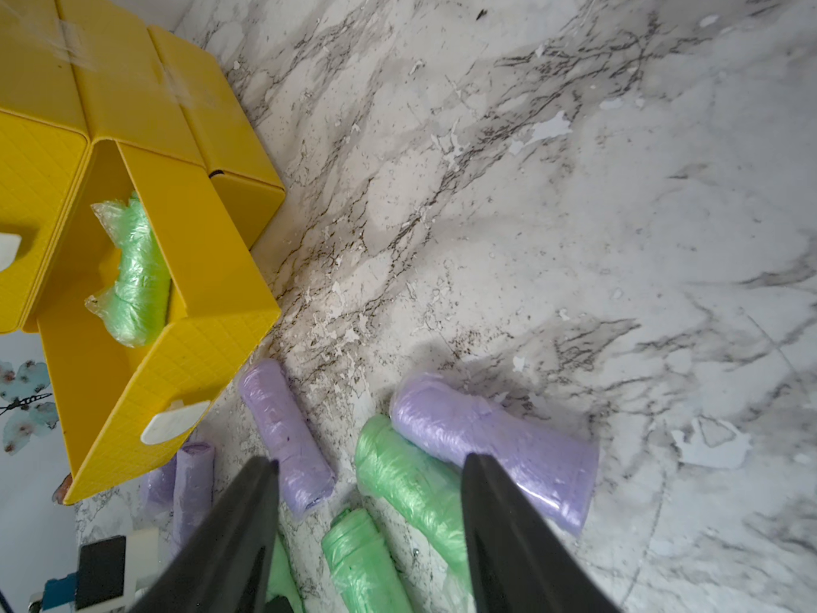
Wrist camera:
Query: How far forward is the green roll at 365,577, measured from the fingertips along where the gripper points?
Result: Ignoring sideways offset, the green roll at 365,577 is ahead of the fingertips along the gripper's axis by 74 millimetres.
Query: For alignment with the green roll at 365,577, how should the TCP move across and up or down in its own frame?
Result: To center the green roll at 365,577 on the tool axis, the gripper moves 3 millimetres to the right and 186 millimetres down.
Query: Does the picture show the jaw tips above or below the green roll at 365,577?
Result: The jaw tips appear above the green roll at 365,577 in the picture.
